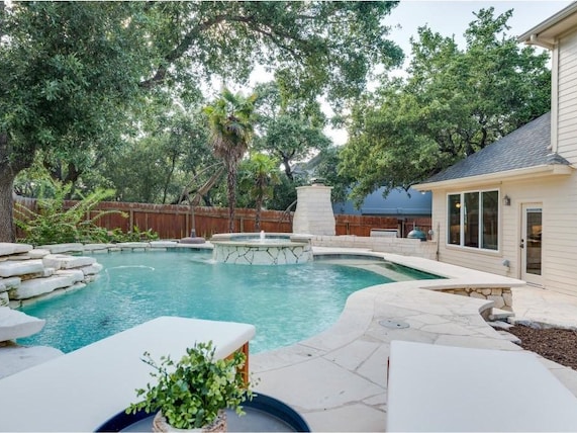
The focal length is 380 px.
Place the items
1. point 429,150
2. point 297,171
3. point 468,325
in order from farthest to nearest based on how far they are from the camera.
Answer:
point 297,171
point 429,150
point 468,325

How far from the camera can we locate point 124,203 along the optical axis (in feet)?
50.0

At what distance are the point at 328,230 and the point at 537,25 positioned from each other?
31.5ft

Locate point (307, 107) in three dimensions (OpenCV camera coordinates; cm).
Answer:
(50, -280, 988)

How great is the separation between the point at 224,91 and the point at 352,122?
488cm

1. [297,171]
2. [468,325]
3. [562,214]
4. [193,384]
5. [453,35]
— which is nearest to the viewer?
[193,384]

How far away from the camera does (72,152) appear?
5996 mm

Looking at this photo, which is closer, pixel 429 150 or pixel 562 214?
pixel 562 214

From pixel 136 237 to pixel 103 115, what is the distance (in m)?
9.09

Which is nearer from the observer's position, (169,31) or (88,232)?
(169,31)

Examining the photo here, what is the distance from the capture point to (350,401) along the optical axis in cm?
251

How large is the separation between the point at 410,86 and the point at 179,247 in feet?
34.0

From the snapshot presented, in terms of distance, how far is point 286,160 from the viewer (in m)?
19.8

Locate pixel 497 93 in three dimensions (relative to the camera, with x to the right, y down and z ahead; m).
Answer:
(7.23, -4.24, 13.04)

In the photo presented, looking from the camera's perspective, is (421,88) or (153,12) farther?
(421,88)

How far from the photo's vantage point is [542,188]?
8054mm

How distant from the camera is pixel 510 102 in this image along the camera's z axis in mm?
13325

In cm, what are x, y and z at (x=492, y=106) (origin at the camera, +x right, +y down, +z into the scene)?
(697, -374, 1290)

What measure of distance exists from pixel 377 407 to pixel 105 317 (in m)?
4.37

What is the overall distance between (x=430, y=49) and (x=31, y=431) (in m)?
16.9

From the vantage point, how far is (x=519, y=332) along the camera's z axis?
4.77 m

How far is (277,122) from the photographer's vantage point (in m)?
18.5

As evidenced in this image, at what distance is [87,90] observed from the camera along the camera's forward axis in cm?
563
